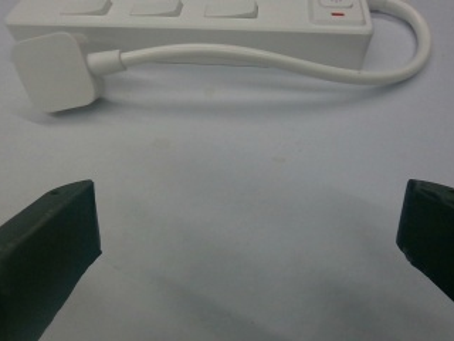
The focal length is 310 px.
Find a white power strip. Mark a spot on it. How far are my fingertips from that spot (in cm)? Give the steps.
Where the fingertips would meet: at (242, 188), depth ≈ 11.2 cm
White power strip: at (305, 37), depth ≈ 16.6 cm
Ahead = object depth − fingertip depth = 16.6 − 11.2 = 5.4 cm
Right of the fingertips ≈ 3.8 cm
Down from the fingertips ≈ -7.8 cm
Straight-line distance = √(ahead² + right² + down²) = √(5.4² + 3.8² + (-7.8)²) = 10.2 cm
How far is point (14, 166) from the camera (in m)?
0.152
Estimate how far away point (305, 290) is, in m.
0.113
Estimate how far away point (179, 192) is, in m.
0.140
